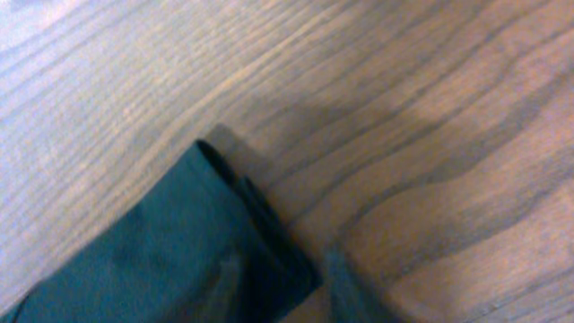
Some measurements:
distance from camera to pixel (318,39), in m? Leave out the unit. 0.12
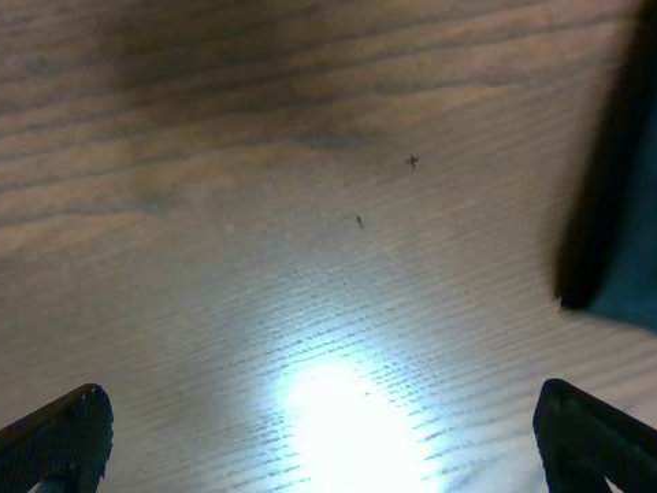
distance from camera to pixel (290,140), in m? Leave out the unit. 0.21
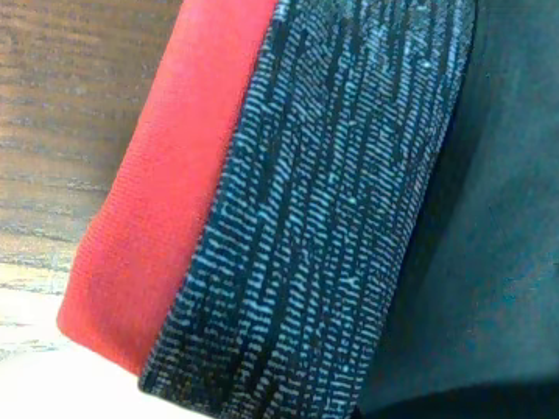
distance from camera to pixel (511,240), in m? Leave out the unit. 0.15
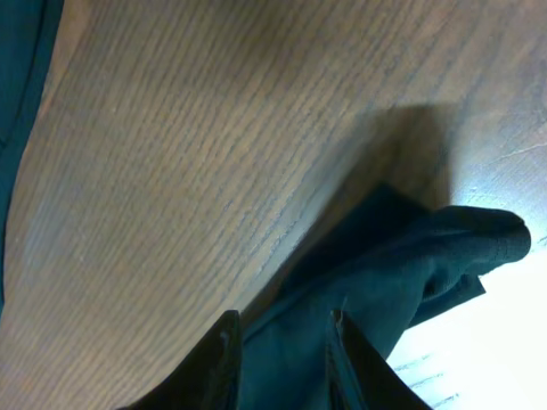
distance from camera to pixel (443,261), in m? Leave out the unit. 0.14
